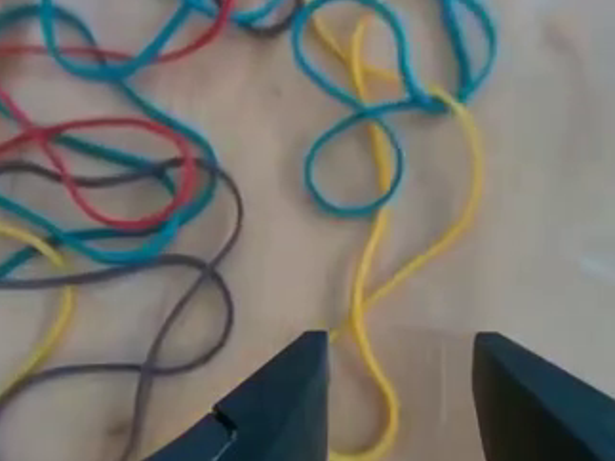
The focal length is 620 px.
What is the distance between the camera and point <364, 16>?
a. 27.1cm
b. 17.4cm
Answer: b.
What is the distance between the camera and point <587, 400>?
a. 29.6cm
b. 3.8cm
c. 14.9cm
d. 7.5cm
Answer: d.
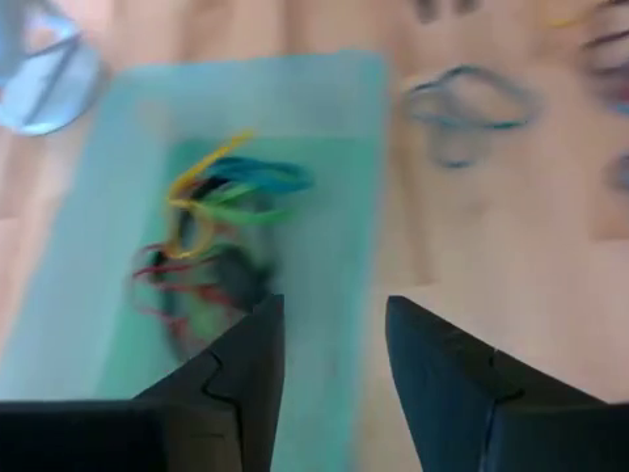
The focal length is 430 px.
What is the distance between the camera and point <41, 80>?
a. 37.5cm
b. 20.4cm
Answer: a.
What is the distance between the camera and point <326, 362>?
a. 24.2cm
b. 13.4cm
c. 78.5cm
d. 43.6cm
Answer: a.
